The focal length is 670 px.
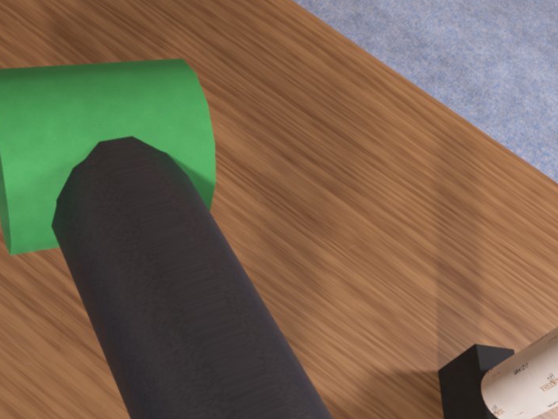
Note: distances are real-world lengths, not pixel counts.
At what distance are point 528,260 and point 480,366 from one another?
0.807 feet

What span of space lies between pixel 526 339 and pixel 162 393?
641 mm

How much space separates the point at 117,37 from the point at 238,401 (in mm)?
706

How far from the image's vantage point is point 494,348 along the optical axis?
2.159 ft

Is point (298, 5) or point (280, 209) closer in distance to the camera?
point (280, 209)

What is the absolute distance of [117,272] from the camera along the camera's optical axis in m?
0.249

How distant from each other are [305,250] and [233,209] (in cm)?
9.2

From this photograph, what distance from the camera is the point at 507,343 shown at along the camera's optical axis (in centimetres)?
76.1

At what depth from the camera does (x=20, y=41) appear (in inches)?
31.03

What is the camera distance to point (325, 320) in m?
0.707

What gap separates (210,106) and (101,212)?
57.2 centimetres

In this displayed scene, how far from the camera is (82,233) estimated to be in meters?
0.266

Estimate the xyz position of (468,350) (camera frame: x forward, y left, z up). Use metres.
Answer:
(0.664, -0.186, -0.138)

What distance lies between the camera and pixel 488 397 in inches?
24.06

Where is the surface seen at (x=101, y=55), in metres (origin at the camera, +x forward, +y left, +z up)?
(0.815, 0.215, 0.187)

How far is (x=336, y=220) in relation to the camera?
2.572 ft

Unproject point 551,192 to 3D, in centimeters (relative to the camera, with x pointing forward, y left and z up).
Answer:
(92.2, -37.1, 2.4)

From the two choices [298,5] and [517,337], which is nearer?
[517,337]

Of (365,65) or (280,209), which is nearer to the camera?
(280,209)

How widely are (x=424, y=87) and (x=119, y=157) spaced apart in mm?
1765

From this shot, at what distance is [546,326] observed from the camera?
0.792 m
